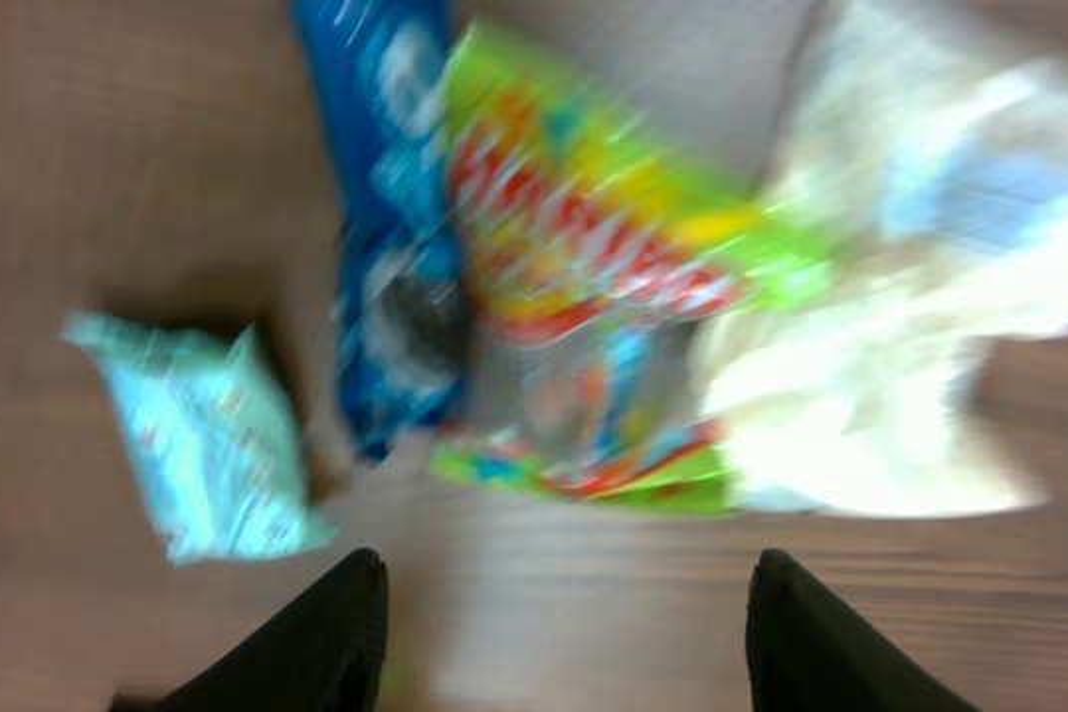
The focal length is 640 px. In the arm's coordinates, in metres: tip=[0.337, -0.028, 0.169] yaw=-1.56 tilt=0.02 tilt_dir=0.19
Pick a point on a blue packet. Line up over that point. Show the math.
Blue packet: at (378, 40)
Where the gripper would land: (558, 302)
Gap right in the image ≈ -0.056 m
Gap up in the image ≈ 0.076 m
Image right, in the arm's axes = (cos(yaw), sin(yaw)) = (cos(-1.56), sin(-1.56)) = (0.011, -1.000)
Image up, in the arm's axes = (-sin(yaw), cos(yaw)) = (1.000, 0.011)
Move = gap right × image right + gap up × image up = -0.056 × (0.011, -1.000) + 0.076 × (1.000, 0.011) = (0.075, 0.057) m
Goal = tip + move = (0.337, -0.028) + (0.075, 0.057) = (0.412, 0.029) m
Distance to move = √(0.075² + 0.057²) = 0.094 m
Lined up before moving (within 0.02 m)? 0.094 ≥ 0.02, so no
